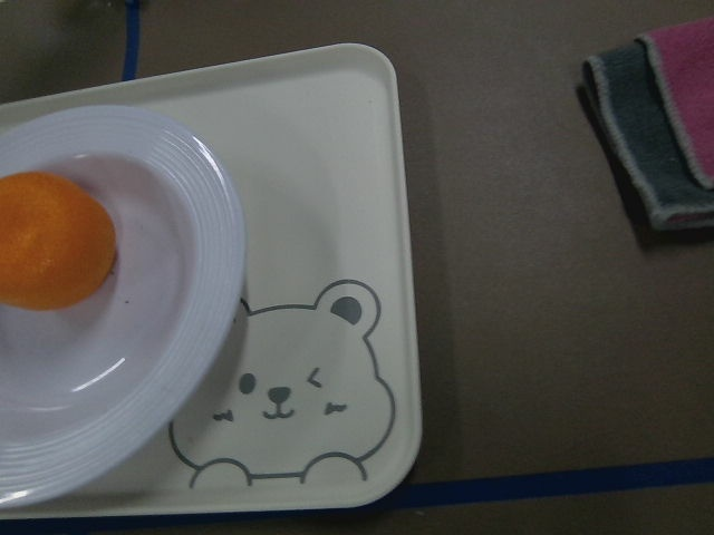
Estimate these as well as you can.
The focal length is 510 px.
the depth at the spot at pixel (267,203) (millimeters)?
289
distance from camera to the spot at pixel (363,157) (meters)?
0.285
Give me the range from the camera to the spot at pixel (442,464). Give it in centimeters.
22.6
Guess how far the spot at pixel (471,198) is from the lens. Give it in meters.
0.267
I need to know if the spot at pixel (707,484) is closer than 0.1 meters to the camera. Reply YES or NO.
NO
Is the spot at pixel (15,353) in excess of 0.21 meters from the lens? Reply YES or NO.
YES
